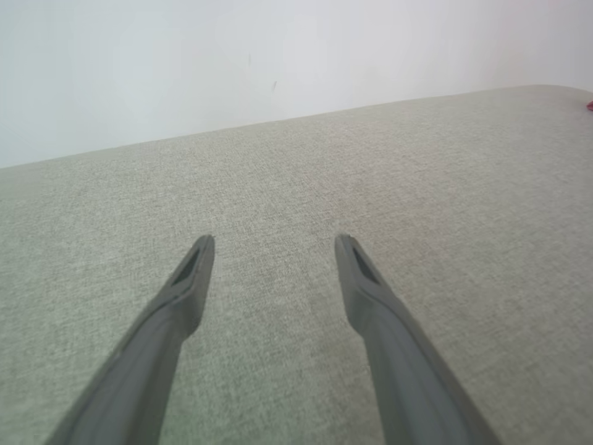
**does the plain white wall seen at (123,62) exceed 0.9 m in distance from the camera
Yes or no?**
No

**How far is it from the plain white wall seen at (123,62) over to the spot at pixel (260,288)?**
Around 0.424 m

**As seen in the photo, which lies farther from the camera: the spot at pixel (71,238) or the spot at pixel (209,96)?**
The spot at pixel (209,96)

